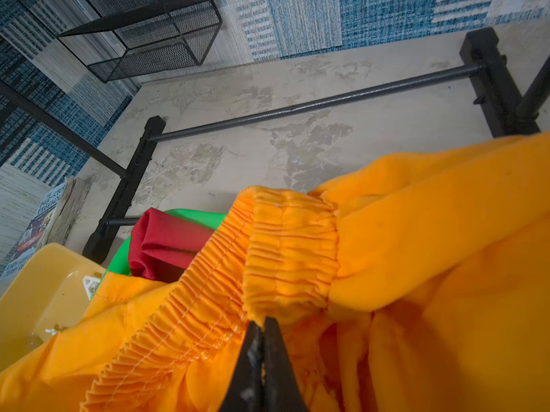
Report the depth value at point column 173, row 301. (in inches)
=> 4.6 in
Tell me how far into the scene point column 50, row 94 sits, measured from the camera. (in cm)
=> 54.6 cm
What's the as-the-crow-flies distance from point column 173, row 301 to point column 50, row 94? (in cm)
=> 73.6 cm
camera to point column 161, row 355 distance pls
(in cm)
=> 11.9 cm
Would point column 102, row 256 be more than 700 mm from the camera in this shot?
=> no
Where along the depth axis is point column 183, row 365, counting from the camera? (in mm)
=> 132 mm
